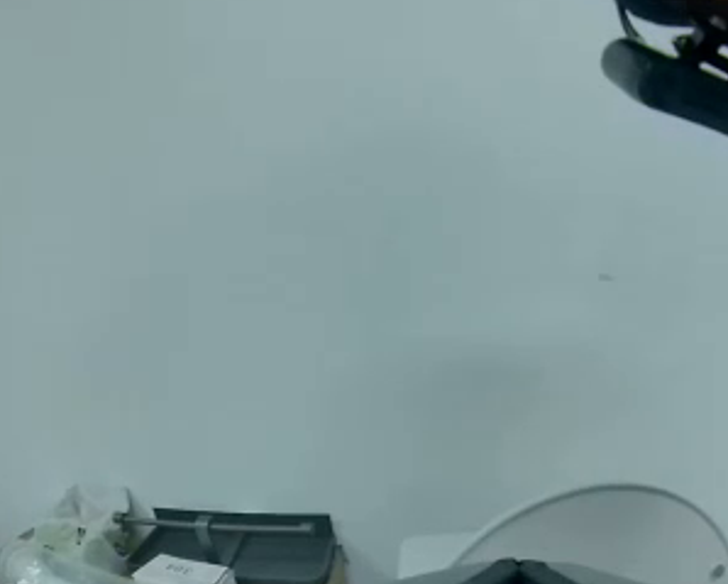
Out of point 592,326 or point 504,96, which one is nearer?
point 592,326

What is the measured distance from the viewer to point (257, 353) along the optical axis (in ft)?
1.70

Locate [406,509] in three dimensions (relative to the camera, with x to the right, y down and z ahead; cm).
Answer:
(4.3, 29.5, 45.2)

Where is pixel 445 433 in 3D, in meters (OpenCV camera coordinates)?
(0.101, 0.186, 0.457)

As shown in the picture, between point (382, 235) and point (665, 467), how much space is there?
21.78 inches

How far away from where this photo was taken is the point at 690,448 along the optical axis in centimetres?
38.1

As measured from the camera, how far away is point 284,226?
0.54 metres

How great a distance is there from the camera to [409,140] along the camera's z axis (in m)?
0.53

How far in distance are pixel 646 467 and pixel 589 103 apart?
0.59 m

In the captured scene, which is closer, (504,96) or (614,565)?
(614,565)

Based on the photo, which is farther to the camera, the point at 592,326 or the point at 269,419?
the point at 269,419

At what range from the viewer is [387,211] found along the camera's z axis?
51.6 cm

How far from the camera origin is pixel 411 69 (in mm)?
548

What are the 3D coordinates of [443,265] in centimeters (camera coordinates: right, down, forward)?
(10.2, -3.8, 49.2)

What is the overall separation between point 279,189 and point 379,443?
0.37m

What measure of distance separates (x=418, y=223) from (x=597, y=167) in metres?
0.28

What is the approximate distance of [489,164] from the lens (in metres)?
0.50

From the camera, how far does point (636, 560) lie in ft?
0.67

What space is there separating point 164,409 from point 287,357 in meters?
0.21

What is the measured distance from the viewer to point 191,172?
1.904ft

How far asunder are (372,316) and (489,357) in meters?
0.16
